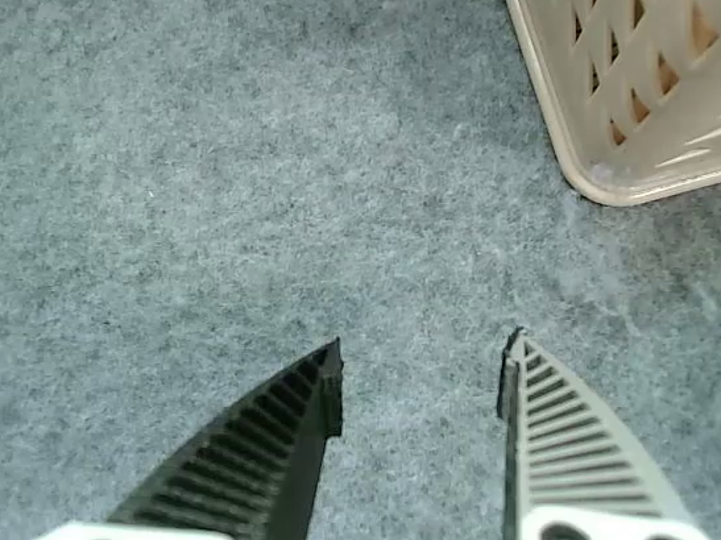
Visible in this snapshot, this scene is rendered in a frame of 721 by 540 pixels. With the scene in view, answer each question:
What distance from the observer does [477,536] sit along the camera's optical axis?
16.5cm

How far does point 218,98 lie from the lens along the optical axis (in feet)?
0.644

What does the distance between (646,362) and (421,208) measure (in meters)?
0.079

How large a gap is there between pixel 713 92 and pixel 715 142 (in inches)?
1.31

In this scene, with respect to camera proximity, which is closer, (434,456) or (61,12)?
(434,456)

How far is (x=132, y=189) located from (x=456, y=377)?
118 millimetres

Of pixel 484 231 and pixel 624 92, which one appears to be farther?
pixel 484 231

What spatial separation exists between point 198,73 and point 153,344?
0.090 meters

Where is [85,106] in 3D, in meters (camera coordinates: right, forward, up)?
(-0.091, 0.200, 0.054)

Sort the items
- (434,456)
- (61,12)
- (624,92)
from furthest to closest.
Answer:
(61,12) > (434,456) > (624,92)

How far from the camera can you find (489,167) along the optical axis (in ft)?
0.605

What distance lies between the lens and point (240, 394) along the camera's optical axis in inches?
7.01

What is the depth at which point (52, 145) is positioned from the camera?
0.198 m

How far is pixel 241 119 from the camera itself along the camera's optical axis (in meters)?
0.194

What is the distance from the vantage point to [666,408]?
0.167 meters

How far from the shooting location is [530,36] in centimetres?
18.5

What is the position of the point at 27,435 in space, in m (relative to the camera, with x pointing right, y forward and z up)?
(-0.099, 0.181, -0.049)

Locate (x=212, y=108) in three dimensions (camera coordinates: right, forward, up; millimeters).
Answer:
(-48, 196, 53)

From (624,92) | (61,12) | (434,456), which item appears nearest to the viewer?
(624,92)

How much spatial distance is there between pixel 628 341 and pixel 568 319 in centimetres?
1.8

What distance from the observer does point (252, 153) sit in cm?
19.2

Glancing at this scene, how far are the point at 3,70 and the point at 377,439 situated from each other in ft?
0.572

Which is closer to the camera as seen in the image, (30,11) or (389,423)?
(389,423)
